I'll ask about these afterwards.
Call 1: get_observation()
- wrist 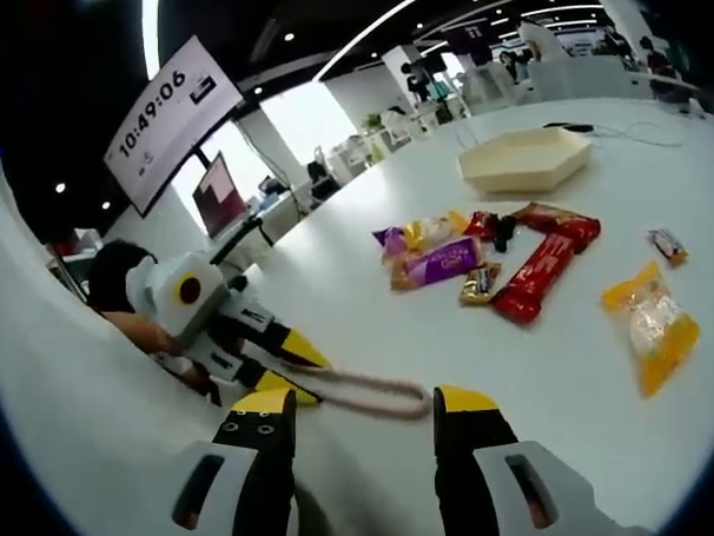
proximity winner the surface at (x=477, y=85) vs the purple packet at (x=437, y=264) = purple packet at (x=437, y=264)
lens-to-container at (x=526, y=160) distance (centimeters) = 28.3
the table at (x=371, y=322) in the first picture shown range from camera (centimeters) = 21.8
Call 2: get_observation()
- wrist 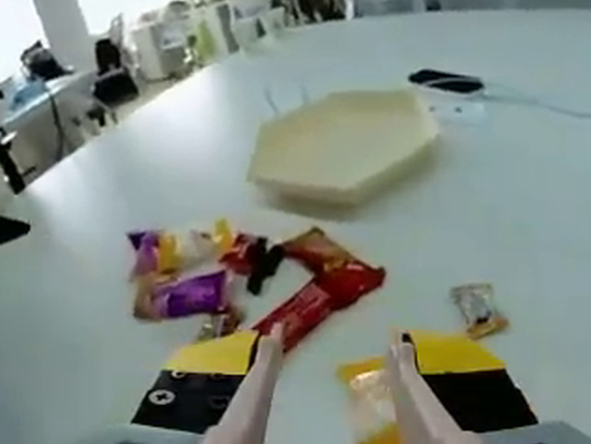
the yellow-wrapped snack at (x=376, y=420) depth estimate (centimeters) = 19.9
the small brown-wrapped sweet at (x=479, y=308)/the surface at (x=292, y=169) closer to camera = small brown-wrapped sweet at (x=479, y=308)
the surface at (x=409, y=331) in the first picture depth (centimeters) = 18.5
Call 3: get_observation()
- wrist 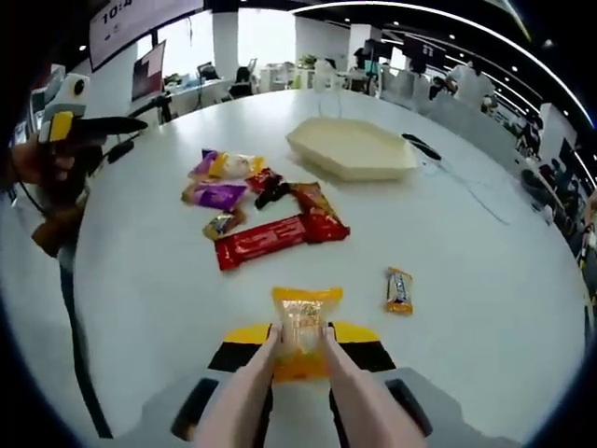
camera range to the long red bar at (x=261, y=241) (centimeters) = 16.8
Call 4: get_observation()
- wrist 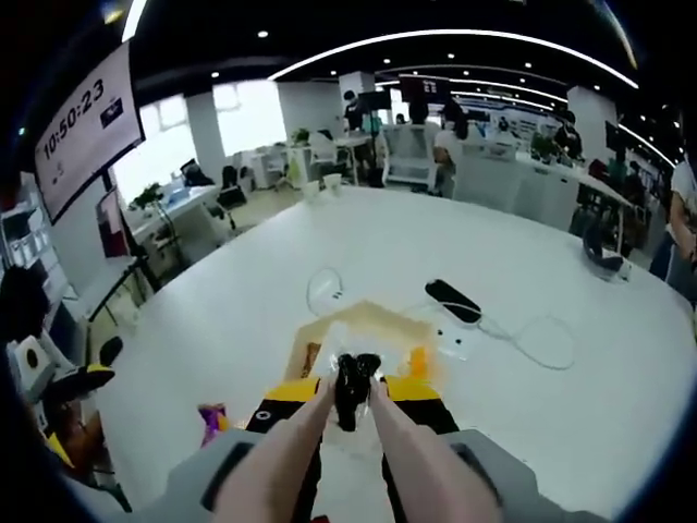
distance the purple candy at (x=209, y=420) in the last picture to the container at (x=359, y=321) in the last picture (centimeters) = 27.7
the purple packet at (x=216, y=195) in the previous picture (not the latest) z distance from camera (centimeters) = 20.3
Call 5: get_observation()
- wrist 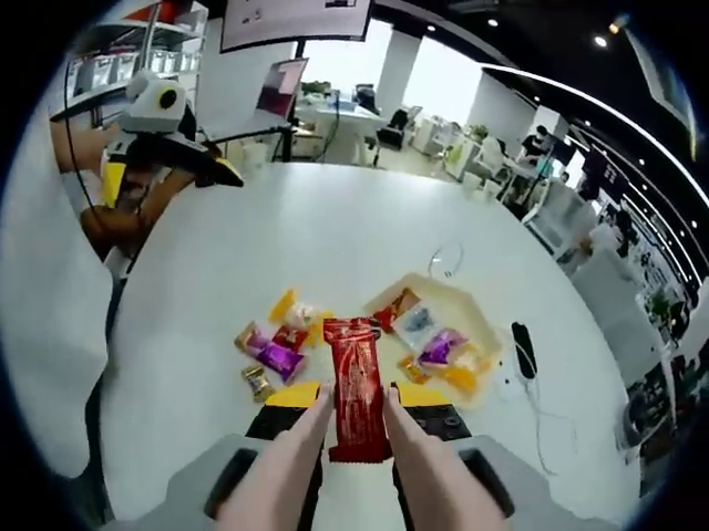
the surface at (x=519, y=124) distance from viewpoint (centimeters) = 392.5
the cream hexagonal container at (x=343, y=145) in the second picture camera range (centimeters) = 43.6
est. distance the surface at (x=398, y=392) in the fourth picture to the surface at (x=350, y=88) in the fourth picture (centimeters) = 666.1
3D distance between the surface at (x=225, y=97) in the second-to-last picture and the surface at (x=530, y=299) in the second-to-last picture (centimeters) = 557.2
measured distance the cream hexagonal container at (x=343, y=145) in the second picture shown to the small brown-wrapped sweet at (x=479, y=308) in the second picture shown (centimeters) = 26.0
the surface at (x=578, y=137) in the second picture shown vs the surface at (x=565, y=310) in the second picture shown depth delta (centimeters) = 12.0
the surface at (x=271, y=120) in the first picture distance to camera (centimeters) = 403.2
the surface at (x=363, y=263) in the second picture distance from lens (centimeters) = 28.0
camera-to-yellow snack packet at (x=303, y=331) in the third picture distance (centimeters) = 11.1
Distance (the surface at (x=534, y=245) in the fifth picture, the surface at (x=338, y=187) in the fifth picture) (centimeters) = 71.8
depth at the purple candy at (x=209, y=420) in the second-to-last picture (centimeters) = 21.9
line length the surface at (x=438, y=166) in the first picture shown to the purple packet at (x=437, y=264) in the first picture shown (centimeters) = 35.5
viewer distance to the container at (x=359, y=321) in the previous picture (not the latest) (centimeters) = 35.9
